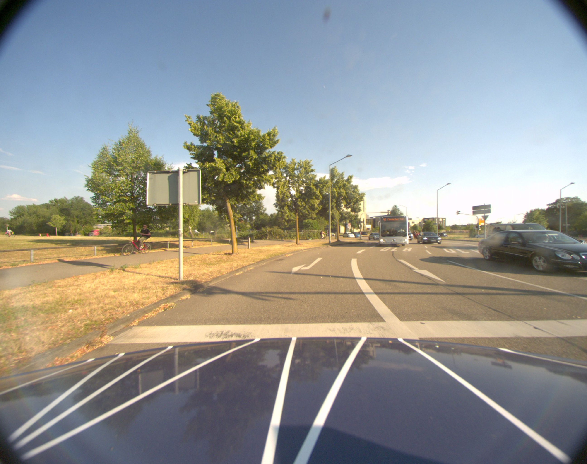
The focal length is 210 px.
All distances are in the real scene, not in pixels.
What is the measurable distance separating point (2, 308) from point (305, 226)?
48.1 meters

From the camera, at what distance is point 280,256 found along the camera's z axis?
1301cm

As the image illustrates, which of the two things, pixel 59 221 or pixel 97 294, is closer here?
pixel 97 294

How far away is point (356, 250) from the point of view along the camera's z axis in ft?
54.6

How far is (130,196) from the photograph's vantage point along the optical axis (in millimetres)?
14843

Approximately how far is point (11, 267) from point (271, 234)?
1259 inches

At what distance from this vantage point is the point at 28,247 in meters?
14.4

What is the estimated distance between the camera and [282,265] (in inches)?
402

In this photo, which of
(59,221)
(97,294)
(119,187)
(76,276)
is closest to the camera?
(97,294)

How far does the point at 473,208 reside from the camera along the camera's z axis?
2881 cm

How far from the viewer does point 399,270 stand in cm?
820

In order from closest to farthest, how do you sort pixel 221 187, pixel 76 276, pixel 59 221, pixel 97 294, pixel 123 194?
pixel 97 294 → pixel 76 276 → pixel 221 187 → pixel 123 194 → pixel 59 221

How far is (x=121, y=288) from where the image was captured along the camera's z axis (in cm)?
602

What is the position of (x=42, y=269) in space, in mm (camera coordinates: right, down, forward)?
(-10136, 1422, 8303)

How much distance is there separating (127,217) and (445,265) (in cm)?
1815

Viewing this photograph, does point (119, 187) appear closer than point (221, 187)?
No

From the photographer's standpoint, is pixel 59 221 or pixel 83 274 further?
pixel 59 221

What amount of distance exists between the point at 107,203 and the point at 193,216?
1108 inches

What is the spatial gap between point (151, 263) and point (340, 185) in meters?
23.0

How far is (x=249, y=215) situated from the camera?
23.7 metres

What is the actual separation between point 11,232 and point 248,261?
69329mm

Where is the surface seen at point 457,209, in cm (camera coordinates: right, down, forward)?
(3530, -528, 4466)

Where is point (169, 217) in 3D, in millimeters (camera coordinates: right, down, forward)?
(-9713, -1269, 15993)
